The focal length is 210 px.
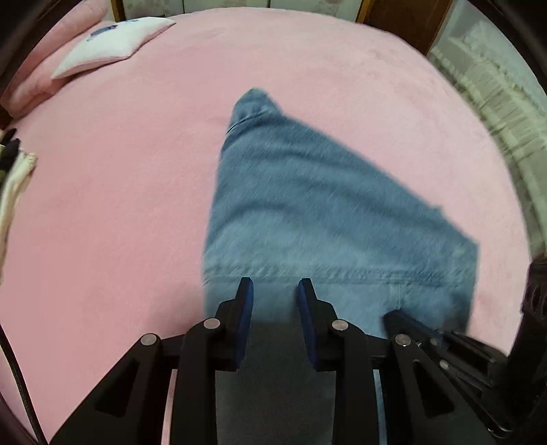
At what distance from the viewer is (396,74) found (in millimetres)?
346

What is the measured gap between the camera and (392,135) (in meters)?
0.240

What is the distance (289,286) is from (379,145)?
0.213 metres

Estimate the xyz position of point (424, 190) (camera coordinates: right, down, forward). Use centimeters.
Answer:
(18.8, -5.2, 20.7)

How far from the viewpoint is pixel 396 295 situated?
153 millimetres

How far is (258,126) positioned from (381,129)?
7.29 inches

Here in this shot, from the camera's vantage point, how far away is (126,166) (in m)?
0.193

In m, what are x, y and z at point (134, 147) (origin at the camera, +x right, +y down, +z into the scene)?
(-0.168, -0.105, 0.205)

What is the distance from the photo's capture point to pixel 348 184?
16.5cm

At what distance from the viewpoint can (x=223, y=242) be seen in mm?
146

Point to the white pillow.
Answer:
(113, 41)

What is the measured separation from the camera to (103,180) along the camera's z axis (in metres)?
0.185

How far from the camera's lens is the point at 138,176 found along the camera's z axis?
18.8 cm

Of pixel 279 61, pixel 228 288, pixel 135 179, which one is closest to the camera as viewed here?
pixel 228 288

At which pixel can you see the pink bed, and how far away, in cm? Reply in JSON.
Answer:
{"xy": [113, 192], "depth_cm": 17.9}

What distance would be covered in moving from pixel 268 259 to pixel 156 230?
0.346 ft

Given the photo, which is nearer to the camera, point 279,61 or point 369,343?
point 369,343

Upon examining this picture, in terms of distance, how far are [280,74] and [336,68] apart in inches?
5.14

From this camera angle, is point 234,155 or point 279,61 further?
point 279,61
